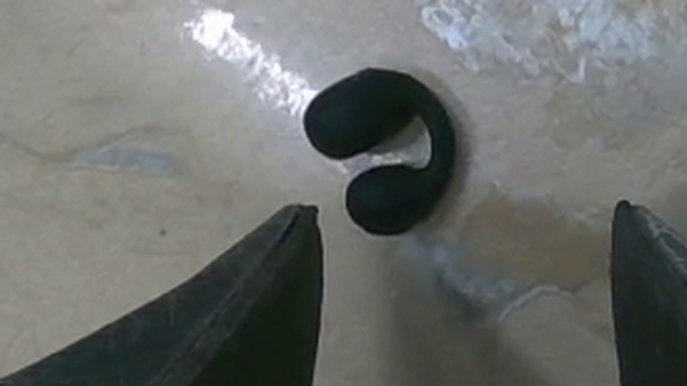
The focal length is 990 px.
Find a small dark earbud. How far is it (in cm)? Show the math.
Location: (377, 104)
Edges: (351, 77), (427, 216)
Size in pixels = √((427 - 351)² + (216 - 77)²) = 158 px
Real size ≈ 2.7 cm
Distance from the camera = focal length × real size / size in pixels = 990 × 2.7 / 158 = 16.9 cm
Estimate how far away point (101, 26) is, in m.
0.188
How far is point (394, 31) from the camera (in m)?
0.171
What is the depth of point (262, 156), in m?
0.179
